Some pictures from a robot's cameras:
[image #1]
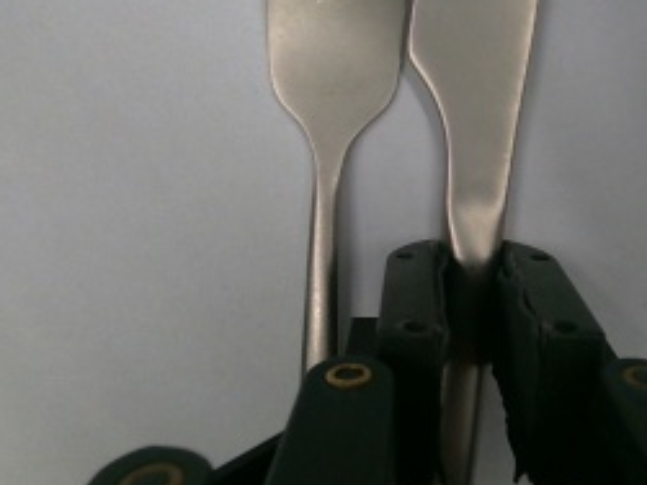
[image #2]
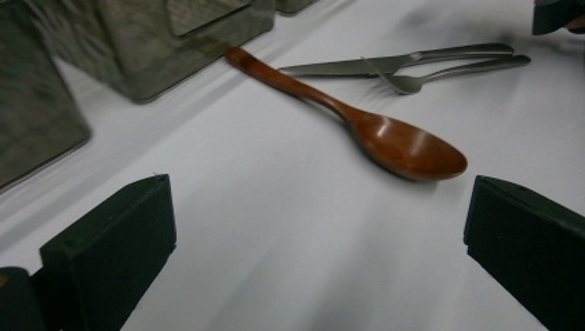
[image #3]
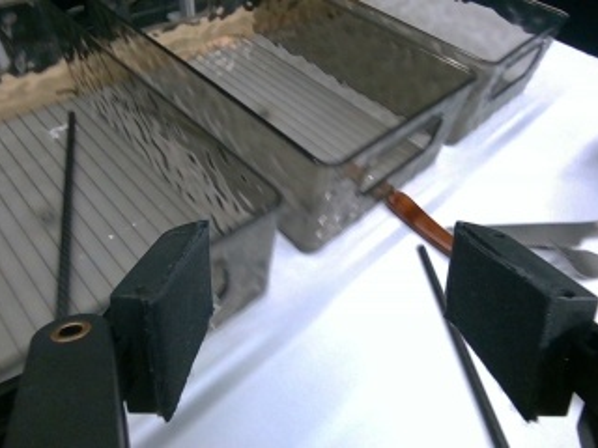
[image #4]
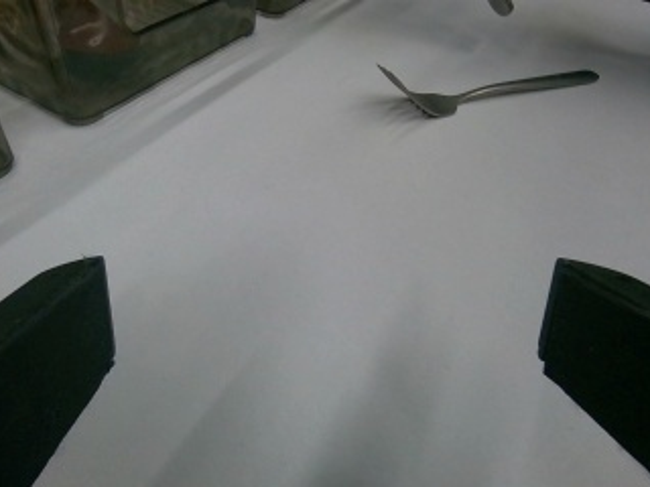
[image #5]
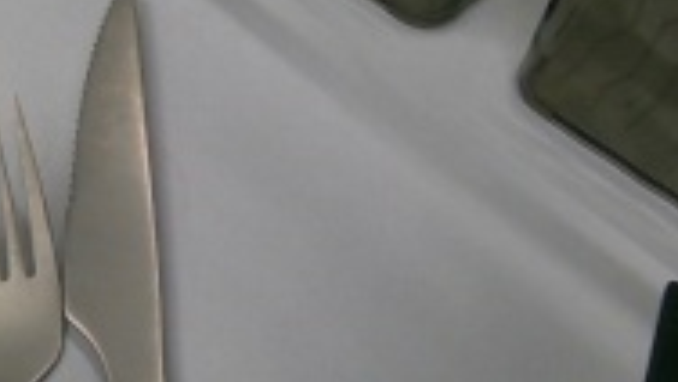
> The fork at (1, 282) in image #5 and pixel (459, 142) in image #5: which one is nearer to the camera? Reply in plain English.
The fork at (1, 282) in image #5 is in front.
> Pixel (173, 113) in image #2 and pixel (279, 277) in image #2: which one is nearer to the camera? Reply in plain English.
Pixel (279, 277) in image #2 is nearer the lens.
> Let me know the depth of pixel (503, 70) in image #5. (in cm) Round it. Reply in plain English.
It's 21 cm away.
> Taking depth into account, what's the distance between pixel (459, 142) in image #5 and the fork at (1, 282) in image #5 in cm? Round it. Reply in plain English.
Somewhere around 11 cm.
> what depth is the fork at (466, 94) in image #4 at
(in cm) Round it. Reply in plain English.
Approximately 28 cm.
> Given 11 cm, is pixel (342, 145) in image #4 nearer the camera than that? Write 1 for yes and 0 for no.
0
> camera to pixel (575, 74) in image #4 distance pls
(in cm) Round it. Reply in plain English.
It's about 32 cm away.
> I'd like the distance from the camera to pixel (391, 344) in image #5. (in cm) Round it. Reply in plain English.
16 cm from the camera.
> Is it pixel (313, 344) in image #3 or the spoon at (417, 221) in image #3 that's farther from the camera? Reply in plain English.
Probably the spoon at (417, 221) in image #3.
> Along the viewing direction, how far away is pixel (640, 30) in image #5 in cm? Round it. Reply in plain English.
Around 18 cm.
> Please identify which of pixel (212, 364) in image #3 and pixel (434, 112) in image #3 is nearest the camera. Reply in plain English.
Should be pixel (212, 364) in image #3.
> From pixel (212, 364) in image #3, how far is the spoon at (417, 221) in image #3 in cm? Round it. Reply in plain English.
~16 cm
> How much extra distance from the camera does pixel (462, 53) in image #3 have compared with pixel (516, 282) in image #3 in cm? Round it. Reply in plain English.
Roughly 22 cm farther from the camera.
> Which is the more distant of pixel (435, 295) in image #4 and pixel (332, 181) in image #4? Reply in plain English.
It would be pixel (332, 181) in image #4.
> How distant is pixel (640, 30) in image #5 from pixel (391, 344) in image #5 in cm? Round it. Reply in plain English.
It comes to 8 cm.
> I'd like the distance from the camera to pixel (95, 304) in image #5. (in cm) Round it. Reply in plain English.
It's roughly 16 cm from the lens.
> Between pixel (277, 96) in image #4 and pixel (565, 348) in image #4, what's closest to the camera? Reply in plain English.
Pixel (565, 348) in image #4 is nearer.
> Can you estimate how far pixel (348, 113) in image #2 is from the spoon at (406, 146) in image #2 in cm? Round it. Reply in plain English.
It comes to 4 cm.
